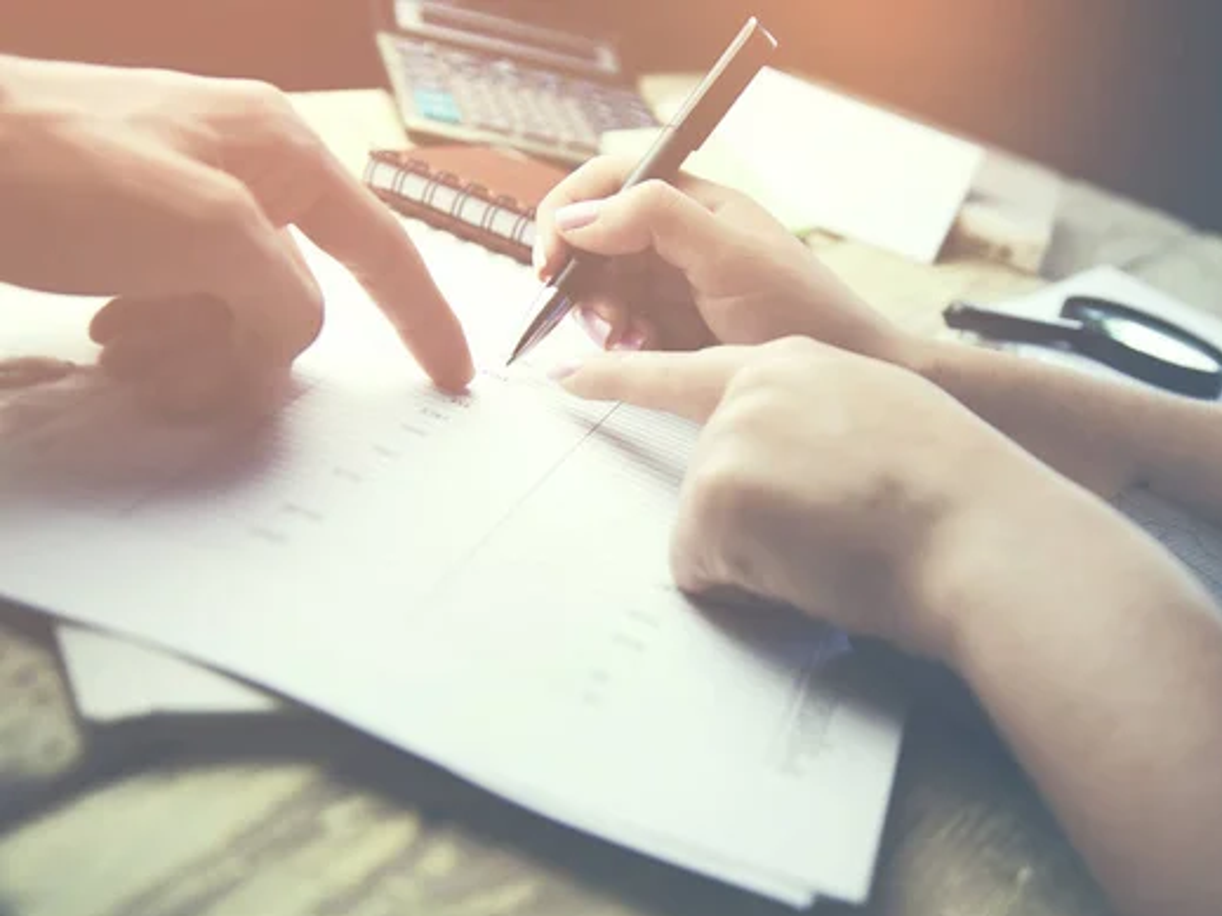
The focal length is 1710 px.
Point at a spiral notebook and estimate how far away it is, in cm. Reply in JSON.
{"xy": [467, 191], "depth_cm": 82.7}
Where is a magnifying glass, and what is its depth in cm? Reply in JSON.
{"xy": [1112, 342], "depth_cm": 88.0}
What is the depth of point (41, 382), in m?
0.64
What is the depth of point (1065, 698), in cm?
56.6
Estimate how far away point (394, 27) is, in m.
1.01
